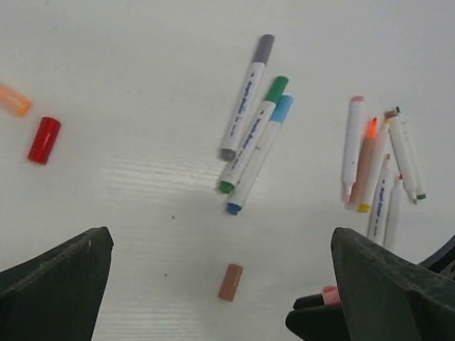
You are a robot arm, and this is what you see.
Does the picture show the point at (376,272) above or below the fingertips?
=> below
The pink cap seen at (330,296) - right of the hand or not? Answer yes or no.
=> yes
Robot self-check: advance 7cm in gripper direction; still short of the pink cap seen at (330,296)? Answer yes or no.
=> no
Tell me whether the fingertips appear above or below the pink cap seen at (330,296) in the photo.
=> above
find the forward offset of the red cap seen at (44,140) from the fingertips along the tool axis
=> 11.3cm
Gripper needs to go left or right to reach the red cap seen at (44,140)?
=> left
